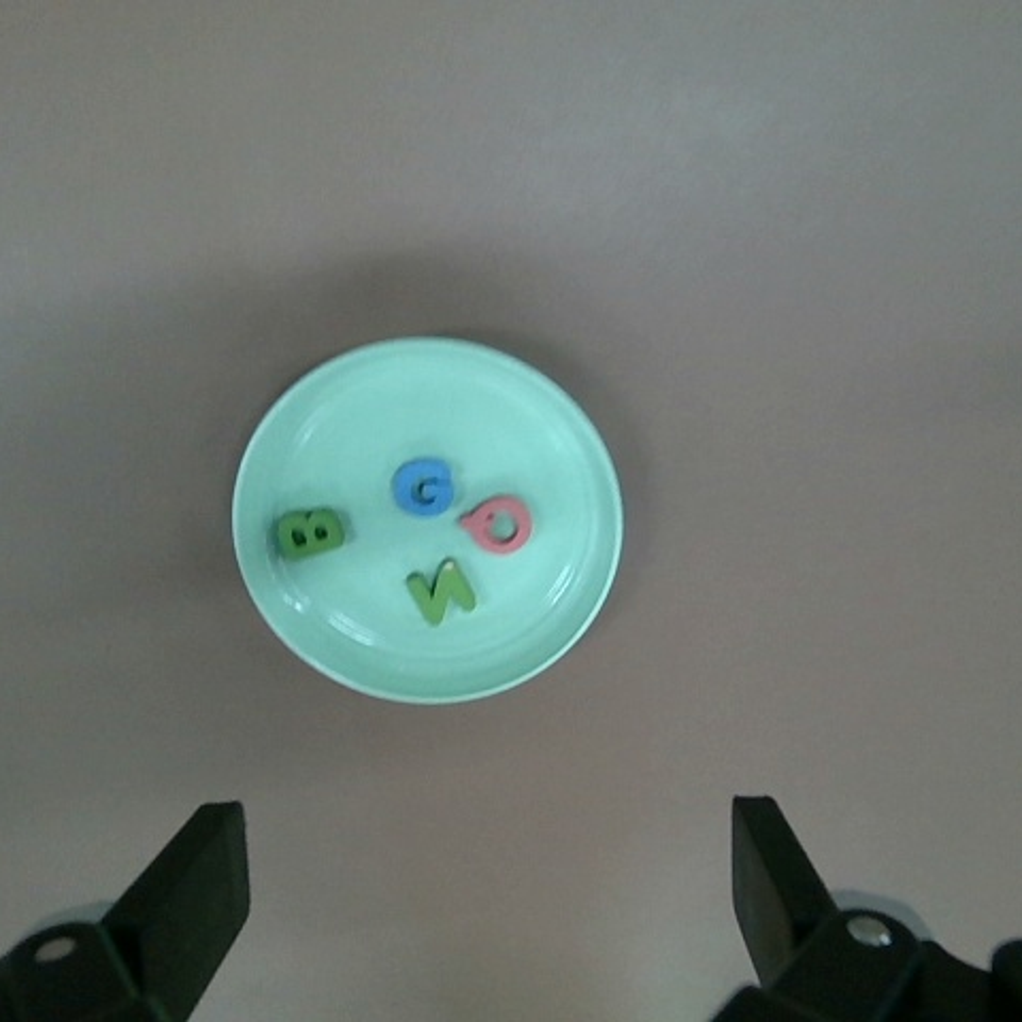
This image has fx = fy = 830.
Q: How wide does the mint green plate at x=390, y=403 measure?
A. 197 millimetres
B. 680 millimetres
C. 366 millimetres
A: A. 197 millimetres
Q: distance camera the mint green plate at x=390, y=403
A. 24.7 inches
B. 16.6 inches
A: B. 16.6 inches
